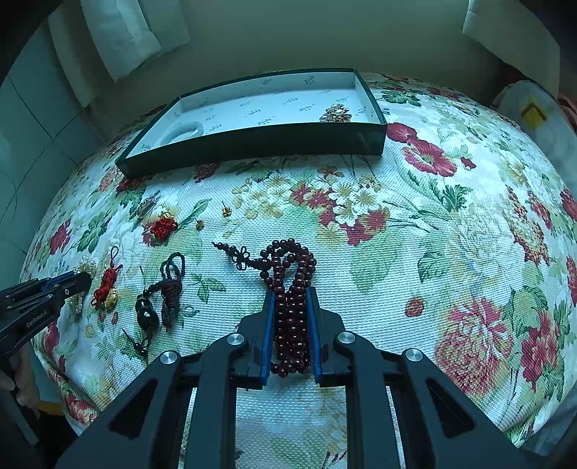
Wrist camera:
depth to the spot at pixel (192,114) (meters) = 0.32
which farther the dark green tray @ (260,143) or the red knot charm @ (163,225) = dark green tray
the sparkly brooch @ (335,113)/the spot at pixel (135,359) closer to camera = spot at pixel (135,359)
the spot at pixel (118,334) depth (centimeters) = 13
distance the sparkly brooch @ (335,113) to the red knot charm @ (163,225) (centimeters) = 21
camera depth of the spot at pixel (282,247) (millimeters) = 139
